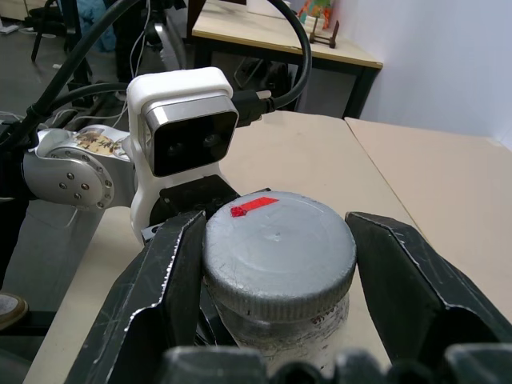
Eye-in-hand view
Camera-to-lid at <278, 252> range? 9 cm.
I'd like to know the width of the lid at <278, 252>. 4 cm.
